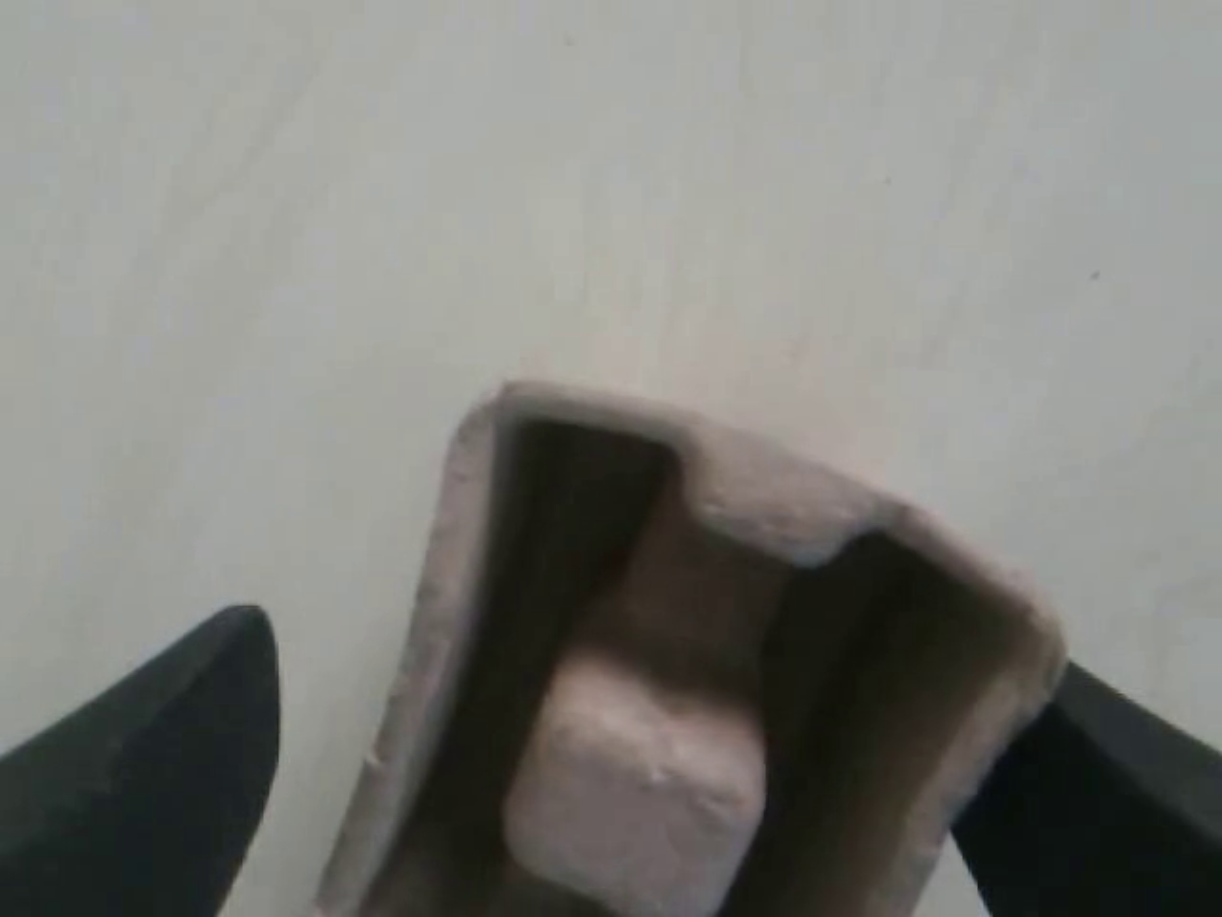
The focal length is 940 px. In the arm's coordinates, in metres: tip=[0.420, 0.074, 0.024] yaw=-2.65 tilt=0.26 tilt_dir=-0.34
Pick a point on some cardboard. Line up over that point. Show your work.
Cardboard: pixel (650, 633)
Spot straight below the gripper: (603, 669)
Gap right in the picture ≈ 0.006 m
Gap up in the picture ≈ 0.006 m
Picture right, in the arm's axes = (cos(yaw), sin(yaw)) = (cos(-2.65), sin(-2.65)) = (-0.882, -0.472)
Picture up, in the arm's axes = (-sin(yaw), cos(yaw)) = (0.472, -0.882)
Move = gap right × picture right + gap up × picture up = 0.006 × (-0.882, -0.472) + 0.006 × (0.472, -0.882) = (-0.002, -0.008) m
Goal = tip + move = (0.420, 0.074) + (-0.002, -0.008) = (0.418, 0.066) m
Length of the move = √((-0.002)² + (-0.008)²) = 0.008 m
Already lined up (within 0.02 m)? 0.008 < 0.02, so yes
